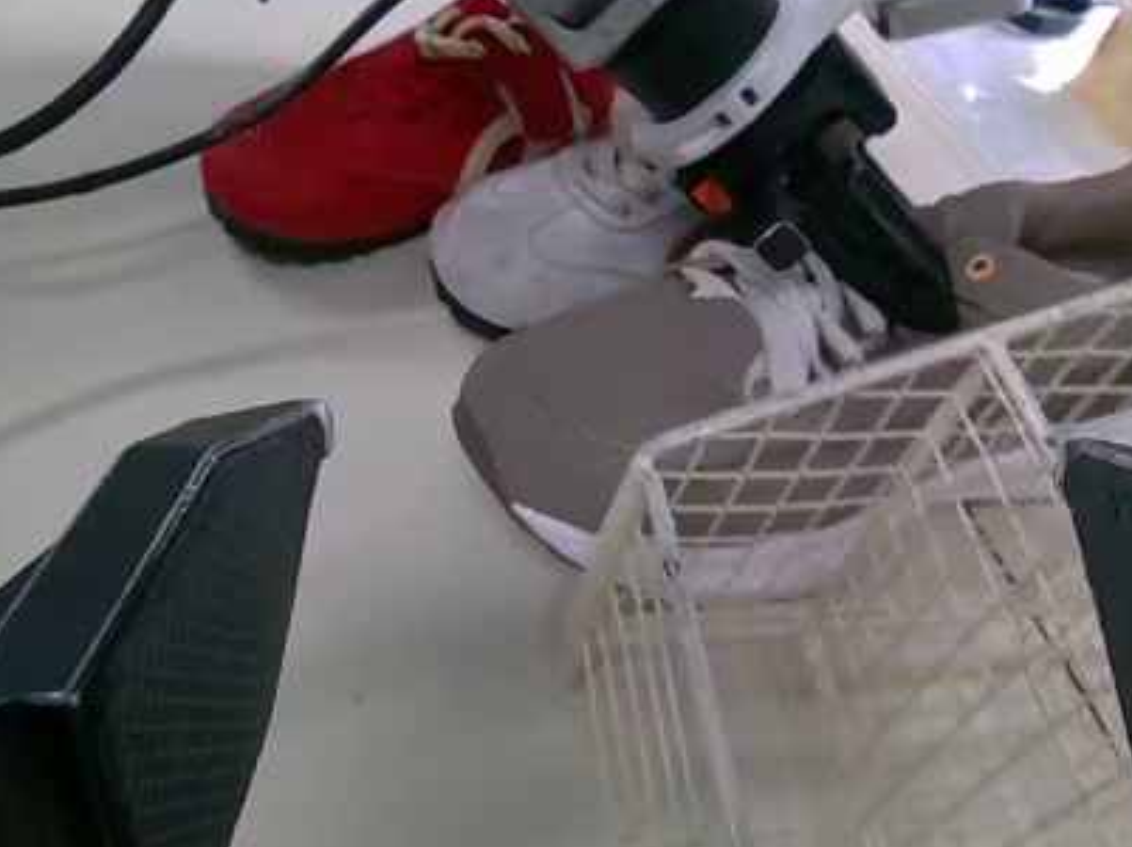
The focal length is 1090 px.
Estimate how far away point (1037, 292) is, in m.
0.307
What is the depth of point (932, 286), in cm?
31.6
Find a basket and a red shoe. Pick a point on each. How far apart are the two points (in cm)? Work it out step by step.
Basket: pixel (839, 659), depth ≈ 29.4 cm
Red shoe: pixel (464, 100), depth ≈ 37.9 cm
Offset in the image plane ≈ 20.9 cm
Depth offset = 37.9 − 29.4 = 8.5 cm
Distance = √(offset in the image plane² + depth offset²) = √(20.9² + 8.5²) = 22.6 cm
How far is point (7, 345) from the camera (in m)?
0.314
